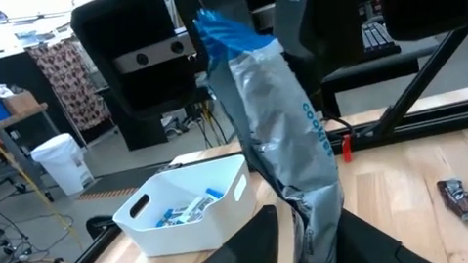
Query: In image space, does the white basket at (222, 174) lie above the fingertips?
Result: yes
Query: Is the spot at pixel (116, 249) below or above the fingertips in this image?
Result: below
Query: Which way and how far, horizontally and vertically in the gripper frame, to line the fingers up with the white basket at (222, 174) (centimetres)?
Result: left: 9.9 cm, down: 14.8 cm
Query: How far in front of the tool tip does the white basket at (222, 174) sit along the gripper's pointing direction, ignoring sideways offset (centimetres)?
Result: ~40.6 cm
